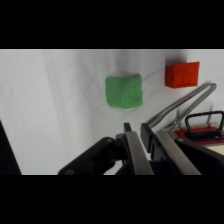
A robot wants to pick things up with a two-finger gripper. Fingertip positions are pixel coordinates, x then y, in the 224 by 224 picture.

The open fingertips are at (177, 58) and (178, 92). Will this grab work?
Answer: Yes

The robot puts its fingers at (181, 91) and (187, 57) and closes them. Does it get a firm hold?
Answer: Yes

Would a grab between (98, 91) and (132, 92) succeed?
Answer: No

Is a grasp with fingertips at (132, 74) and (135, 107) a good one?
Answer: Yes

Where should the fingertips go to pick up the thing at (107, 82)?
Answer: [[119, 108], [120, 75]]

